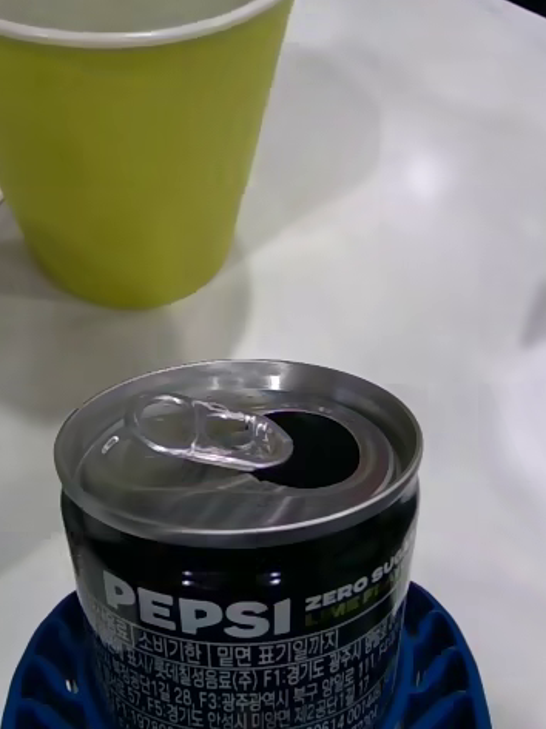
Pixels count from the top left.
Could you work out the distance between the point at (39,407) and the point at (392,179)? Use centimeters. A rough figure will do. About 35 cm.
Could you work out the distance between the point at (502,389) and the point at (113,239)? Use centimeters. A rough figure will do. About 30 cm.
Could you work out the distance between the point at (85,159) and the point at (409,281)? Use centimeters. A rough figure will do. About 28 cm.
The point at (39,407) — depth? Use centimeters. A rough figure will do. About 40 cm.
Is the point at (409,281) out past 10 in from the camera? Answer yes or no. Yes.
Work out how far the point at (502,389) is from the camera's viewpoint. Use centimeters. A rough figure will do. About 46 cm.
